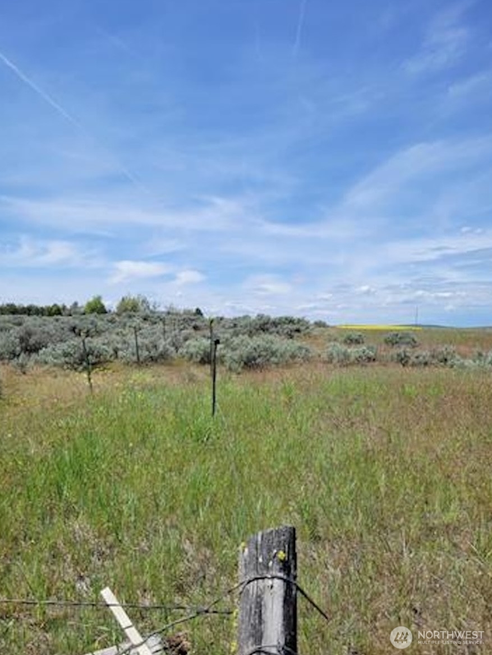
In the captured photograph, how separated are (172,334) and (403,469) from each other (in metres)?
19.2

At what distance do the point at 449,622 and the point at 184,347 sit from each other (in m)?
17.9

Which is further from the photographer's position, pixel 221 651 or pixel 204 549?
pixel 204 549

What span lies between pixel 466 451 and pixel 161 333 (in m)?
20.0

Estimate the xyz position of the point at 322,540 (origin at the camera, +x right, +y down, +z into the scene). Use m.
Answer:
(0.64, 1.80, 4.22)

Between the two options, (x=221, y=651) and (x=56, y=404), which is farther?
(x=56, y=404)

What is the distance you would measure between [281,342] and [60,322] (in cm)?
1301

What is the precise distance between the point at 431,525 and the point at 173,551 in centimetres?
224

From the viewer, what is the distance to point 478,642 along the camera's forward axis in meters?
2.87

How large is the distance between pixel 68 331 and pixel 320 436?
20.8 m

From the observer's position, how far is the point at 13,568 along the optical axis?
3.72m

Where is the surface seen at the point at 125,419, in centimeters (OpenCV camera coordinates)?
(-188, 144, 783)

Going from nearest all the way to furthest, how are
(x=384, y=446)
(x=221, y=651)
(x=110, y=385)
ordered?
1. (x=221, y=651)
2. (x=384, y=446)
3. (x=110, y=385)

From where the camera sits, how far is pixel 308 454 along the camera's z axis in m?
6.17

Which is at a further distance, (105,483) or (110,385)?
(110,385)

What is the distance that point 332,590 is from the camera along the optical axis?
333 centimetres

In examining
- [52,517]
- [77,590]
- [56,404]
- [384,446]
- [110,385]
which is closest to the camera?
[77,590]

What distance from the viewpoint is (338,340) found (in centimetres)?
2721

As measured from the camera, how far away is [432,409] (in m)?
8.58

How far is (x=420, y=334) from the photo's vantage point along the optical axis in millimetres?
33454

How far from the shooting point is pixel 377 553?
3785mm

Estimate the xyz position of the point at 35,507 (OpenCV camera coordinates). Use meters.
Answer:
(-1.99, 1.70, 4.74)

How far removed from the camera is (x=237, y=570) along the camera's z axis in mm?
3830
